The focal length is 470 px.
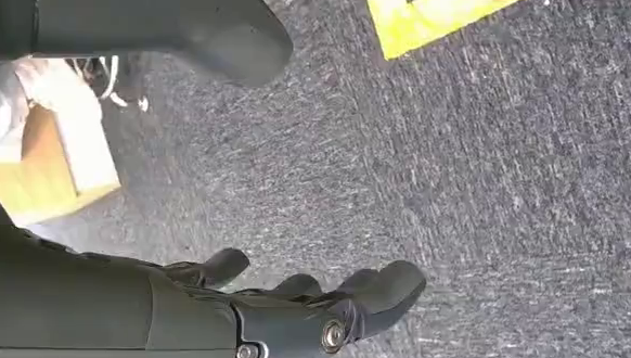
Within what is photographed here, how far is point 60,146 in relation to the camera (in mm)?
1440

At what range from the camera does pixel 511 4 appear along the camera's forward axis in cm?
57.0

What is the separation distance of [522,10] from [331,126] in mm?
342

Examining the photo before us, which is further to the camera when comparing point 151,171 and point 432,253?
point 151,171

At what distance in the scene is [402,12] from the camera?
0.668 m

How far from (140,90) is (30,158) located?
0.487 metres

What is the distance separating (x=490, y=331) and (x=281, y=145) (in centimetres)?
48.1

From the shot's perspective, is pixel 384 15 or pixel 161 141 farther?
pixel 161 141

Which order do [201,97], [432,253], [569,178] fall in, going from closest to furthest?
[569,178]
[432,253]
[201,97]

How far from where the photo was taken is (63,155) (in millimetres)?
1447

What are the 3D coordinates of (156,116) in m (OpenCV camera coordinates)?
(-0.408, -0.159, 1.187)

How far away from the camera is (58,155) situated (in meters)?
1.439

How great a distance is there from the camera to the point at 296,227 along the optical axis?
0.928 m

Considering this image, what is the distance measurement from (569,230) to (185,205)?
0.886 m

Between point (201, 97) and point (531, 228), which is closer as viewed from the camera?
point (531, 228)

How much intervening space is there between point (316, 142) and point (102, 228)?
111.9 cm

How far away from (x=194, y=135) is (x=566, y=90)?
78.8cm

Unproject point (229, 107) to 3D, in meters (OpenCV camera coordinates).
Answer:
(-0.182, -0.149, 0.983)

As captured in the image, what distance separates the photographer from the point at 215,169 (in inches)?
42.20

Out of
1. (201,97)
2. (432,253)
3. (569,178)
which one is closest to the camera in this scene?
(569,178)

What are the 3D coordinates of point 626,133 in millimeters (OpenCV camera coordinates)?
(336, -49, 523)

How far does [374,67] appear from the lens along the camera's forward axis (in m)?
0.722

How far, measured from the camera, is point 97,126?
1.445 m
